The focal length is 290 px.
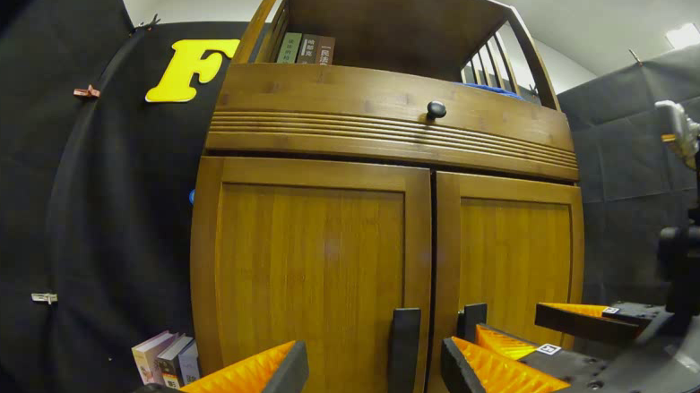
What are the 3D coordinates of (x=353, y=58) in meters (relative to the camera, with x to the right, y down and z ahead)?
(0.004, -0.505, 0.827)

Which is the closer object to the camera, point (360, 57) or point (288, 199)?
point (288, 199)

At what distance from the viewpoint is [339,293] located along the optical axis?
11.90 inches

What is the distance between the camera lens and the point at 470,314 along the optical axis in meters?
0.280

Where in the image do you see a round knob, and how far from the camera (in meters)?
(436, 110), 0.339 meters

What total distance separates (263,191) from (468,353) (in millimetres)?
268

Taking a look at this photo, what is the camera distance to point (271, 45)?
1.753 ft

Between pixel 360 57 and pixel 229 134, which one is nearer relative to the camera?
pixel 229 134

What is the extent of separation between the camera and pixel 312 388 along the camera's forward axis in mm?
274

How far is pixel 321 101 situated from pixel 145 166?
63.5 cm

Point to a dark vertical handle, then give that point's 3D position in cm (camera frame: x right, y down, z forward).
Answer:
(403, 354), at (5.5, 19.2, 26.1)

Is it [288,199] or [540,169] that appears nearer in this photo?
[288,199]

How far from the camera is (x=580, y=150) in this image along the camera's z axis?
99.5 centimetres

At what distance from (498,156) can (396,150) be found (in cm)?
14.9

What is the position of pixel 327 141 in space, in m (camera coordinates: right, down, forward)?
(-0.027, -0.073, 0.330)

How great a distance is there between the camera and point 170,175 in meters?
0.686

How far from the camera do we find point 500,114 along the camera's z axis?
0.376m

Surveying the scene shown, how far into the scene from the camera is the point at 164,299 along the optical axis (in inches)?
24.22

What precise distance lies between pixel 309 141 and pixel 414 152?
0.417 feet
